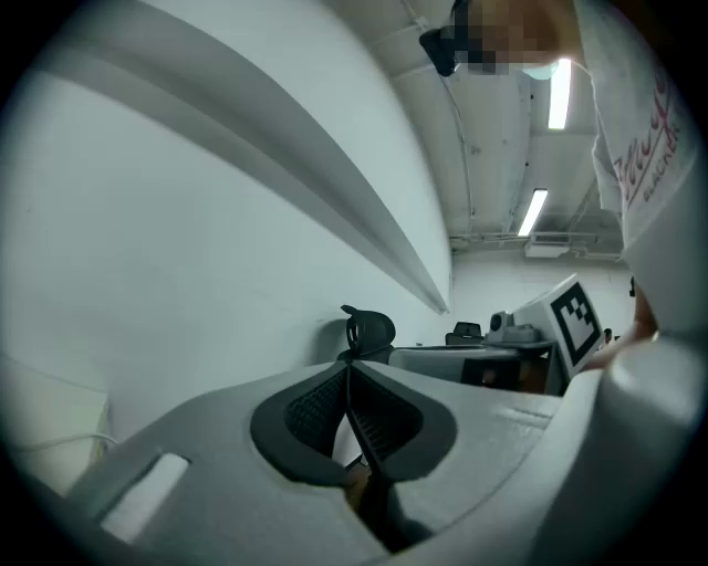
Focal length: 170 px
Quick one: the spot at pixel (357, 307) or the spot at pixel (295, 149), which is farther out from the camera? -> spot at pixel (357, 307)
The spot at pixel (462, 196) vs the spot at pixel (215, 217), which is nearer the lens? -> spot at pixel (215, 217)
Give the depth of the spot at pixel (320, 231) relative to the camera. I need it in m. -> 0.557
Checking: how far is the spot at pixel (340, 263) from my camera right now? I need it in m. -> 0.641
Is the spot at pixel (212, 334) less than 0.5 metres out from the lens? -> yep
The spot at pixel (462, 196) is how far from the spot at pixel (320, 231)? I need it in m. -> 2.952
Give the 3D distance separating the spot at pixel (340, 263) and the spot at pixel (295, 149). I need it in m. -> 0.420
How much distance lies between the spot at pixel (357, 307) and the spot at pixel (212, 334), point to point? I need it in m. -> 0.547
